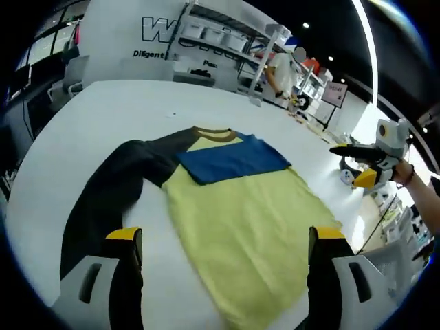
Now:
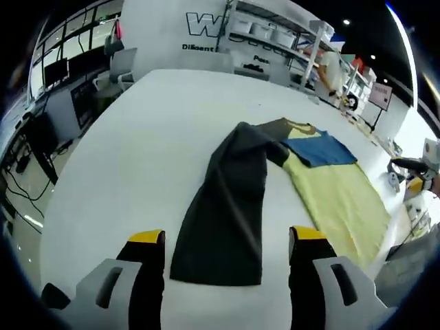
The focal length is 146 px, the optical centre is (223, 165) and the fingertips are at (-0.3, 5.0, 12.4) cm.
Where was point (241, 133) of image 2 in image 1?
[120, 154]
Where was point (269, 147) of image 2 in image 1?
[148, 166]
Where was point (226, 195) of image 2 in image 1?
[90, 228]
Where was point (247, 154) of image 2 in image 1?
[119, 177]
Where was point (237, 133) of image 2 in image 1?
[117, 154]
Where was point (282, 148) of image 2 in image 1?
[166, 165]
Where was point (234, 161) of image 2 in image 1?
[101, 187]
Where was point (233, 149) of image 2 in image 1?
[106, 173]
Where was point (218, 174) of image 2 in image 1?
[86, 203]
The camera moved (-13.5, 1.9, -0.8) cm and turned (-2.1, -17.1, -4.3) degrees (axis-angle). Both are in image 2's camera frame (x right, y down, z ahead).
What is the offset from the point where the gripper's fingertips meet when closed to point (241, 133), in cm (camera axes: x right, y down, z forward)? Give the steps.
In image 1: (120, 154)
Lens distortion: too large to triangulate
Depth ≈ 24.4 cm
Right of the camera = (x − centre x) × depth / focal length = (241 − 223) × 24.4 / 146 = 3.0 cm
Down from the camera = (y − centre y) × depth / focal length = (133 − 165) × 24.4 / 146 = -5.3 cm
From the fingertips = (right, down, depth) − fingertips = (3.0, -5.3, 24.4) − (-0.3, 5.0, 12.4) = (3.3, -10.3, 12.0) cm
Between the fingers? no
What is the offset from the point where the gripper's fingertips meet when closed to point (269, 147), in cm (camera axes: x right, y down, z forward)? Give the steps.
In image 1: (148, 166)
Lens distortion: too large to triangulate
Depth ≈ 24.8 cm
Right of the camera ≈ 8.2 cm
Down from the camera ≈ -3.1 cm
From the fingertips = (right, down, depth) − fingertips = (8.2, -3.1, 24.8) − (-0.3, 5.0, 12.4) = (8.5, -8.1, 12.4) cm
Between the fingers? no
